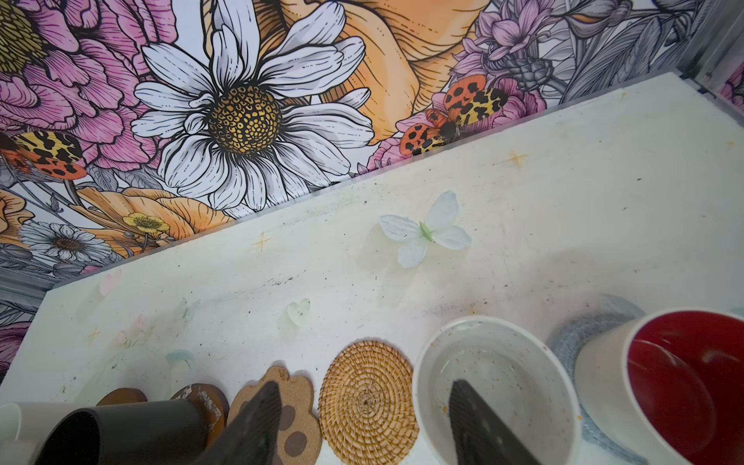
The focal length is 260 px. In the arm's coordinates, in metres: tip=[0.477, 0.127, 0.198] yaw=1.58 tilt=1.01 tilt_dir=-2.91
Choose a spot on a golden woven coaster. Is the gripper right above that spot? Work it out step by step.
Golden woven coaster: at (368, 417)
Going straight down, the gripper lands at: (425, 398)
Error right in the picture ≈ -0.055 m
Error up in the picture ≈ -0.014 m
Picture right, in the arm's axes = (cos(yaw), sin(yaw)) = (cos(1.58), sin(1.58)) = (-0.009, 1.000)
Picture up, in the arm's axes = (-sin(yaw), cos(yaw)) = (-1.000, -0.009)
Move = error right · picture right + error up · picture up = -0.055 · (-0.009, 1.000) + (-0.014) · (-1.000, -0.009) = (0.014, -0.055) m
Goal = tip + move = (0.477, 0.127) + (0.014, -0.055) = (0.491, 0.072) m
Distance to move = √(0.014² + (-0.055)²) = 0.057 m
Lined up (within 0.02 m)? 0.057 ≥ 0.02, so no
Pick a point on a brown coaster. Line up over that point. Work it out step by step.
Brown coaster: at (298, 440)
Going straight down, the gripper lands at: (425, 398)
Error right in the picture ≈ -0.129 m
Error up in the picture ≈ -0.034 m
Picture right, in the arm's axes = (cos(yaw), sin(yaw)) = (cos(1.58), sin(1.58)) = (-0.009, 1.000)
Picture up, in the arm's axes = (-sin(yaw), cos(yaw)) = (-1.000, -0.009)
Move = error right · picture right + error up · picture up = -0.129 · (-0.009, 1.000) + (-0.034) · (-1.000, -0.009) = (0.035, -0.129) m
Goal = tip + move = (0.477, 0.127) + (0.035, -0.129) = (0.512, -0.002) m
Distance to move = √(0.035² + (-0.129)²) = 0.134 m
Already lined up (within 0.02 m)? 0.134 ≥ 0.02, so no
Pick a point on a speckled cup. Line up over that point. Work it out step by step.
Speckled cup: at (515, 375)
Going straight down, the gripper lands at: (425, 398)
Error right in the picture ≈ 0.081 m
Error up in the picture ≈ 0.015 m
Picture right, in the arm's axes = (cos(yaw), sin(yaw)) = (cos(1.58), sin(1.58)) = (-0.009, 1.000)
Picture up, in the arm's axes = (-sin(yaw), cos(yaw)) = (-1.000, -0.009)
Move = error right · picture right + error up · picture up = 0.081 · (-0.009, 1.000) + 0.015 · (-1.000, -0.009) = (-0.016, 0.081) m
Goal = tip + move = (0.477, 0.127) + (-0.016, 0.081) = (0.461, 0.208) m
Distance to move = √((-0.016)² + 0.081²) = 0.083 m
Already lined up (within 0.02 m)? 0.083 ≥ 0.02, so no
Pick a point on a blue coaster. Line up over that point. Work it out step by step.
Blue coaster: at (618, 310)
Going straight down, the gripper lands at: (425, 398)
Error right in the picture ≈ 0.180 m
Error up in the picture ≈ 0.063 m
Picture right, in the arm's axes = (cos(yaw), sin(yaw)) = (cos(1.58), sin(1.58)) = (-0.009, 1.000)
Picture up, in the arm's axes = (-sin(yaw), cos(yaw)) = (-1.000, -0.009)
Move = error right · picture right + error up · picture up = 0.180 · (-0.009, 1.000) + 0.063 · (-1.000, -0.009) = (-0.065, 0.179) m
Goal = tip + move = (0.477, 0.127) + (-0.065, 0.179) = (0.412, 0.306) m
Distance to move = √((-0.065)² + 0.179²) = 0.190 m
Already lined up (within 0.02 m)? 0.190 ≥ 0.02, so no
